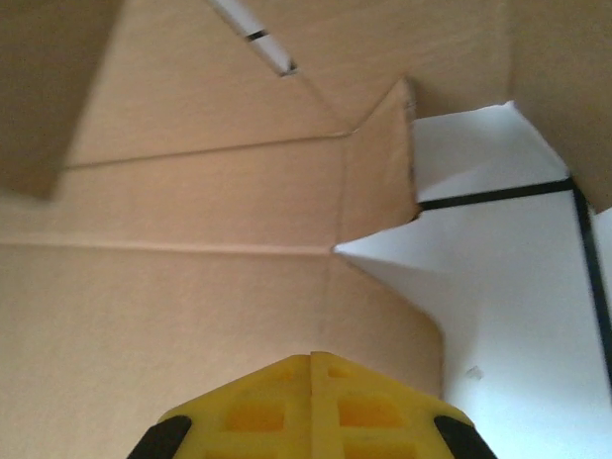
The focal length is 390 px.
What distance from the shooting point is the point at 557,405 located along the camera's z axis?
11.7 centimetres

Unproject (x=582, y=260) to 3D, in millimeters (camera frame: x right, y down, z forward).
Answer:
(86, 10, 121)

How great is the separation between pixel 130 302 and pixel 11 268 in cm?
11.4

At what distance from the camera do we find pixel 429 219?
143mm

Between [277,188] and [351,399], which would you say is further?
[277,188]

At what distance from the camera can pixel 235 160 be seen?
0.614ft

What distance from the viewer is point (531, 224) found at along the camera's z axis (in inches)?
5.07

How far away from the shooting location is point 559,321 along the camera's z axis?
0.121m

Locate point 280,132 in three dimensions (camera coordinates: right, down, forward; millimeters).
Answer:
(-11, -43, 171)

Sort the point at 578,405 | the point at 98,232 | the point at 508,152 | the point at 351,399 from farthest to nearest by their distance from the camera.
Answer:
1. the point at 98,232
2. the point at 508,152
3. the point at 578,405
4. the point at 351,399

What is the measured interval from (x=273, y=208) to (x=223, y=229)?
0.092 feet

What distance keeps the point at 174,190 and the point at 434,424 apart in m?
0.173

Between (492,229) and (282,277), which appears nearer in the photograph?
(492,229)

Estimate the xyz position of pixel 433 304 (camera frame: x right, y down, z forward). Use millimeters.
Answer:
(45, 26, 137)

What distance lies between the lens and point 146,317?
19.3 cm

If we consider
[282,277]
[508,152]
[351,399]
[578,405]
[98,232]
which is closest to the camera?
[351,399]

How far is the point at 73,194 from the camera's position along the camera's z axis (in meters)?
0.236

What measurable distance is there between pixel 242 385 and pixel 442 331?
8.5 cm

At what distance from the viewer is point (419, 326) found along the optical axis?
138mm

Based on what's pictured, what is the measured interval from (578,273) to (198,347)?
150 mm

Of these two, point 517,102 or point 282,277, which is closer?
point 517,102

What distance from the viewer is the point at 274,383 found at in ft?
0.246

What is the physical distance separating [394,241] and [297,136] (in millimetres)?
64
